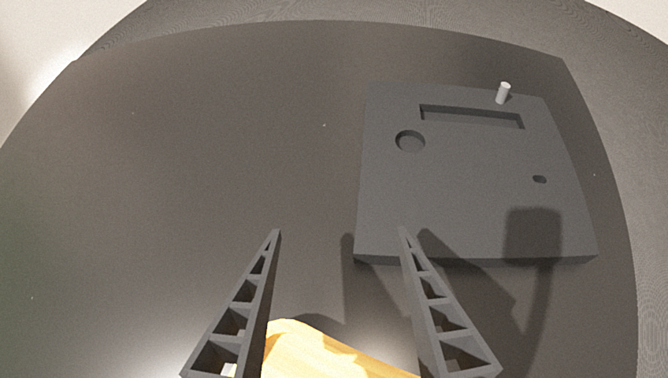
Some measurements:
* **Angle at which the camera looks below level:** 57 degrees
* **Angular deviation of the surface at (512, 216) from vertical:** 90 degrees
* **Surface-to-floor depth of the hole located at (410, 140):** 0.8cm
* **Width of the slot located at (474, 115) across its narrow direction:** 2.4cm
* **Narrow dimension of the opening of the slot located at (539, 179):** 0.9cm
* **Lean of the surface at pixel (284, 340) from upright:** 90 degrees
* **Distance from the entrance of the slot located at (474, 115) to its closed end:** 1.1cm
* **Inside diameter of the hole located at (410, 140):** 2.7cm
